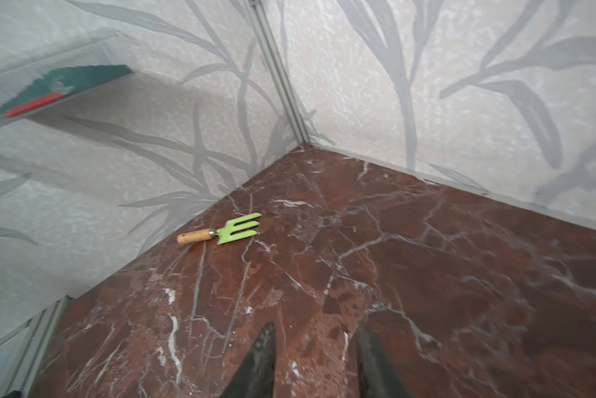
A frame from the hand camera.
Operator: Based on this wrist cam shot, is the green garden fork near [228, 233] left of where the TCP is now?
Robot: yes
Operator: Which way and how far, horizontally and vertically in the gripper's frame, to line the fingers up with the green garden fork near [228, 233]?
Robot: left: 18.8 cm, then down: 18.6 cm
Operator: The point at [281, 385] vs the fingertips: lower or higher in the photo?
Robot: lower
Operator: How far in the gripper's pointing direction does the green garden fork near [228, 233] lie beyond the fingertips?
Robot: ~34.3 cm
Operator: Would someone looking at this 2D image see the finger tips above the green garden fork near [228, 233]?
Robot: no
